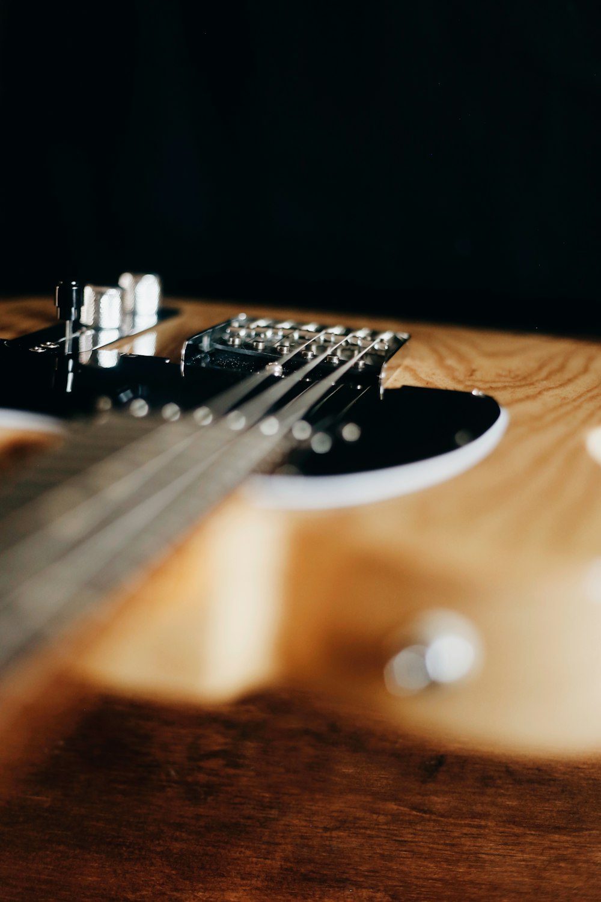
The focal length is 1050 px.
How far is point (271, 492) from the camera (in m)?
0.218
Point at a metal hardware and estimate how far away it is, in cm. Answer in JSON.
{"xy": [434, 653], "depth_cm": 19.3}
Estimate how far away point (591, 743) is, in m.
0.199
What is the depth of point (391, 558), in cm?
20.6
